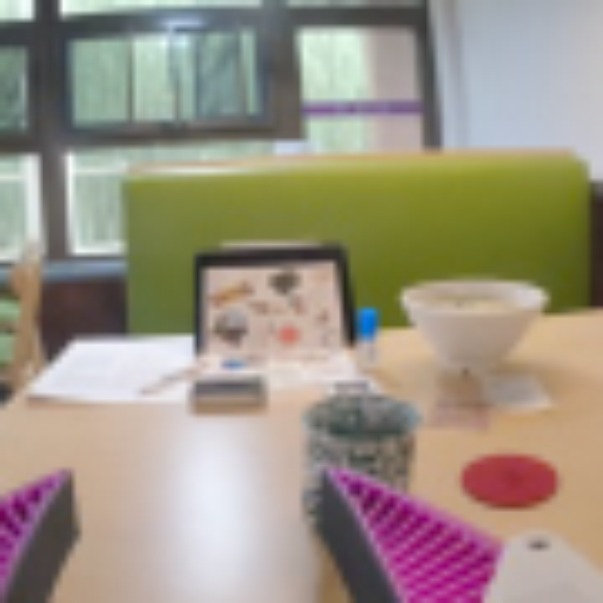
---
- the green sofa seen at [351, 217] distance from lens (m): 1.51
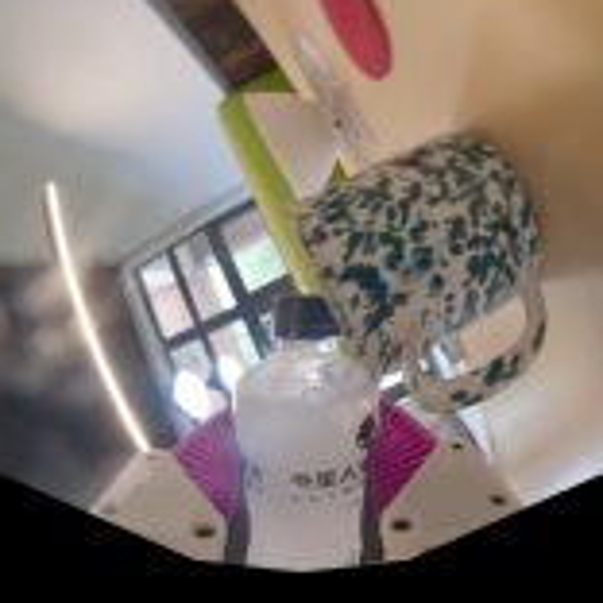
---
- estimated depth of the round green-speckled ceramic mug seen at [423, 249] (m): 0.13
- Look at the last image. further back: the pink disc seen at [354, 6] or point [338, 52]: point [338, 52]
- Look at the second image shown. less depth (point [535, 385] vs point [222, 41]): point [535, 385]
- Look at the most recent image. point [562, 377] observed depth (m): 0.17
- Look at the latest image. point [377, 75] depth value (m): 0.21
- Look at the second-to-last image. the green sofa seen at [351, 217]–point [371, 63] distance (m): 2.10
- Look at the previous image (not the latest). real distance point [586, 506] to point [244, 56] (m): 3.14
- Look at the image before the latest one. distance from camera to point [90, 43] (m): 2.87
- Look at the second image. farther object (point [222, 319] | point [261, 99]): point [222, 319]
